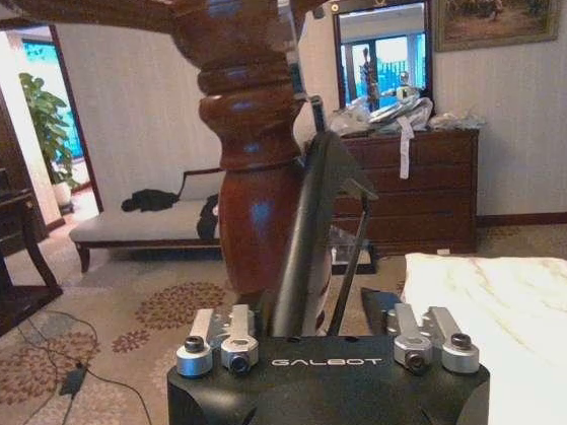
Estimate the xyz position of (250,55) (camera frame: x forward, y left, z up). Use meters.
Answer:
(0.245, 0.020, 0.097)

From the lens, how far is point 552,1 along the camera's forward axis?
270.2 centimetres

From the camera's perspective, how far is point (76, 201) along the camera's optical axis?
5647mm

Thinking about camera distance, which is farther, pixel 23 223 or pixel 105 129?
pixel 105 129

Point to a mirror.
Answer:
(382,58)

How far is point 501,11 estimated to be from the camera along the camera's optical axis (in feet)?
9.113

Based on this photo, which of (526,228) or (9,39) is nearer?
(526,228)

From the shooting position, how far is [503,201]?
125.54 inches

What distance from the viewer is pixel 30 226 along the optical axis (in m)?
2.822

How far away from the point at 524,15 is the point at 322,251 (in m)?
3.317

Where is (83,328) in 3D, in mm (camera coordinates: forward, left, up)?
(2533, 1255, -727)

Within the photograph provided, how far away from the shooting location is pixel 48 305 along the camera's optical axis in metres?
2.879

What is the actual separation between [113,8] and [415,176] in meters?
2.767

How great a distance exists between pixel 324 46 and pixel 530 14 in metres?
1.470

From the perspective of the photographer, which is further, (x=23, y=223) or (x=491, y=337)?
(x=23, y=223)

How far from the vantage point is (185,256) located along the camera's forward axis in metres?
3.440

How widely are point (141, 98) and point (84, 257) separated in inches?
57.07

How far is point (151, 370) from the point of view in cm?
206.5
